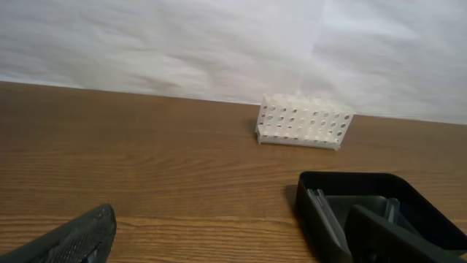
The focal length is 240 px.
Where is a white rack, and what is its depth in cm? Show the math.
Location: (303, 121)
Edge pixels: (258, 117), (348, 125)
Size in pixels = sqrt((348 - 258)^2 + (125 - 117)^2) = 90 px
Actual size: about 19.1 cm
Depth = focal length * actual size / size in pixels = 240 * 19.1 / 90 = 50.9 cm
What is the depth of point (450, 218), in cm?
38.0
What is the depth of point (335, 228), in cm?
32.1
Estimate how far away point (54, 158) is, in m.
0.365
